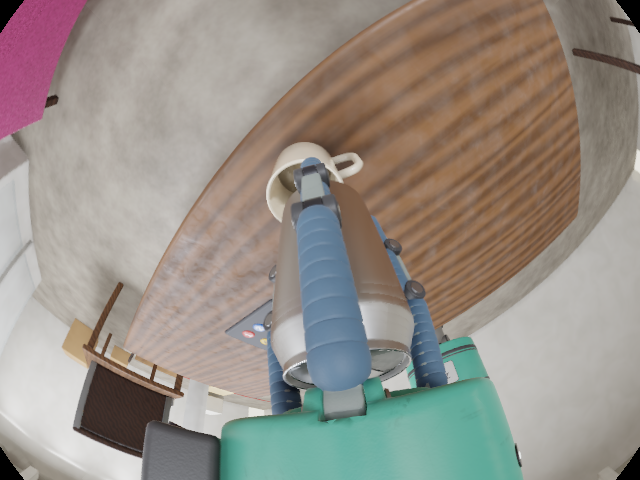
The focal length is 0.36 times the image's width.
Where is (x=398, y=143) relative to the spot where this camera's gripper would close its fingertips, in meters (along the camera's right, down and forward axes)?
(0.127, -0.146, 0.169)

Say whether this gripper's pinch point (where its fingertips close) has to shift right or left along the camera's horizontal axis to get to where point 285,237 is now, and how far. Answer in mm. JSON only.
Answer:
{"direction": "left", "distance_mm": 23}

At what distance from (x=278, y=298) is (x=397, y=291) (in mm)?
50

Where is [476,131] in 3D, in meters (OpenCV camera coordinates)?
(0.294, -0.204, 0.328)

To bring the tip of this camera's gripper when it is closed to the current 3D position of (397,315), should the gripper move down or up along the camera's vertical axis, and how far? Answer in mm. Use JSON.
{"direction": "down", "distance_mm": 43}

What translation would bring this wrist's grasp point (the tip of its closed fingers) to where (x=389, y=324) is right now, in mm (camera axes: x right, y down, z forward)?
(21, 45, -100)

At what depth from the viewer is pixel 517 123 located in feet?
1.01

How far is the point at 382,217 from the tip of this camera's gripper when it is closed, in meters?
0.29

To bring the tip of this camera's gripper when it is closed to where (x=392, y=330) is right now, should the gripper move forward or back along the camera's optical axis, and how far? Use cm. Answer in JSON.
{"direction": "back", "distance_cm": 10.0}

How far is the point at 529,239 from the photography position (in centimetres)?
52.3

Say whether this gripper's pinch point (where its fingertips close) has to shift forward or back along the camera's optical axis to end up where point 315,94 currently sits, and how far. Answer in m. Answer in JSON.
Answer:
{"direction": "forward", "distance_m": 0.115}

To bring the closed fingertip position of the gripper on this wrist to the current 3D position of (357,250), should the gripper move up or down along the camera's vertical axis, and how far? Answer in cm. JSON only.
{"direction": "down", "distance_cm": 2.0}

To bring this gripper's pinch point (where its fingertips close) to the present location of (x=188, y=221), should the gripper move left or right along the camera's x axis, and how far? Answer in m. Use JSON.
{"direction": "left", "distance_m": 0.264}

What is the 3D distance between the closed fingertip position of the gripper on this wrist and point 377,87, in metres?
0.26

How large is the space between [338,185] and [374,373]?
11.5cm

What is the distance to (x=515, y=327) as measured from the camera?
2295 mm

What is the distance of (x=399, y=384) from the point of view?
313.1cm

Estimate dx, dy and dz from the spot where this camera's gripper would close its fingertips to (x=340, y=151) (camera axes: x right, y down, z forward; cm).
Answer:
(2.9, -12.7, 17.4)

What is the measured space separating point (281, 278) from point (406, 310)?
0.06 metres

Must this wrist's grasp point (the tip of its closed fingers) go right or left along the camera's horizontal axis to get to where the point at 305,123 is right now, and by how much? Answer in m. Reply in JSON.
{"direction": "left", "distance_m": 0.026}
